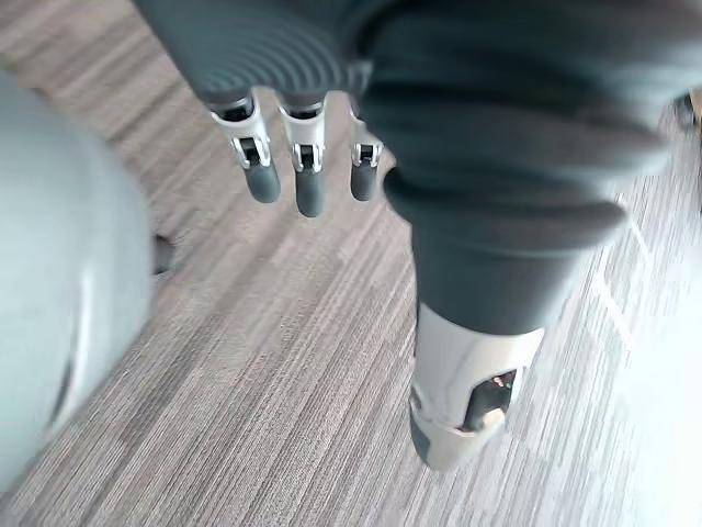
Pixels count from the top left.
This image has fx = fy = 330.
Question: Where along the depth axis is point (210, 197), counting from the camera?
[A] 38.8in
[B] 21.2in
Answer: [B] 21.2in

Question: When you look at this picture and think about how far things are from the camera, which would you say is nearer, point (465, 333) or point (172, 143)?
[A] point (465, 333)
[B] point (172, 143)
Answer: [A] point (465, 333)

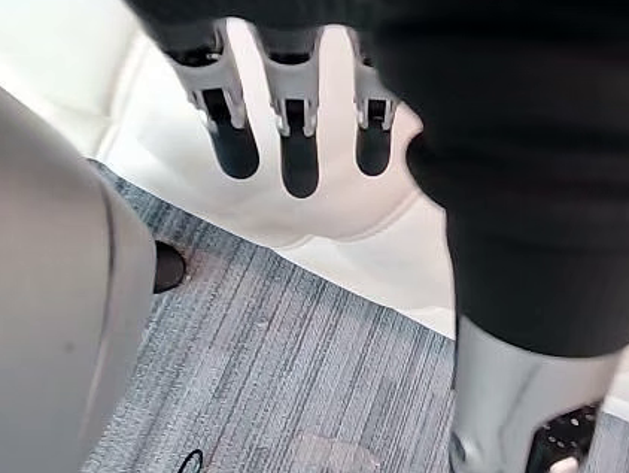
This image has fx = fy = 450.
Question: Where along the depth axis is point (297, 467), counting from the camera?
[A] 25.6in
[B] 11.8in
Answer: [A] 25.6in

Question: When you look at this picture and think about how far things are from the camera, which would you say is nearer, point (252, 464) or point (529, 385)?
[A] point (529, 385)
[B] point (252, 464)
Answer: [A] point (529, 385)

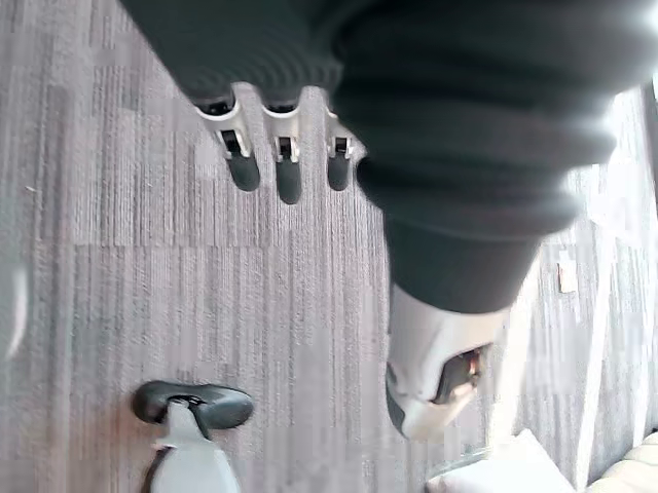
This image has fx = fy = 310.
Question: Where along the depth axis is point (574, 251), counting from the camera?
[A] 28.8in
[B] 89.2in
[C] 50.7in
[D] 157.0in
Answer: [C] 50.7in

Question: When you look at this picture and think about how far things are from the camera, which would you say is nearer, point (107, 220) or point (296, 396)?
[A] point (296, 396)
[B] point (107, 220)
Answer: [B] point (107, 220)

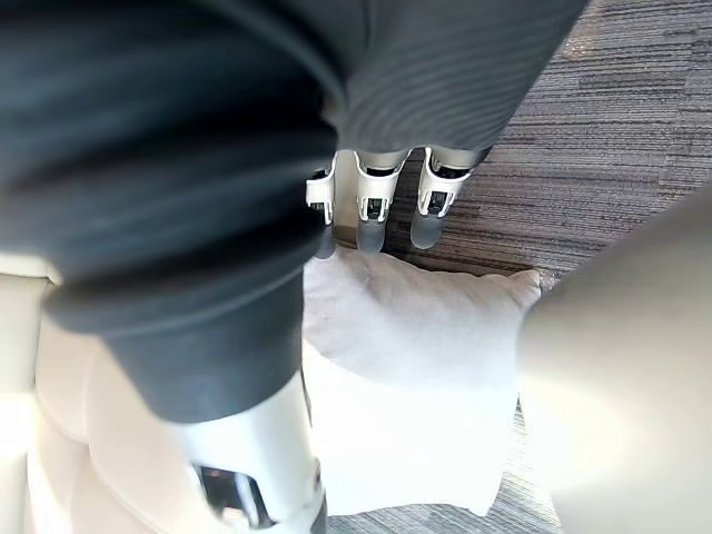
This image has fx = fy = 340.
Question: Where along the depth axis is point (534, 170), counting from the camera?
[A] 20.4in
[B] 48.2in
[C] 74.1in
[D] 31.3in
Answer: [A] 20.4in

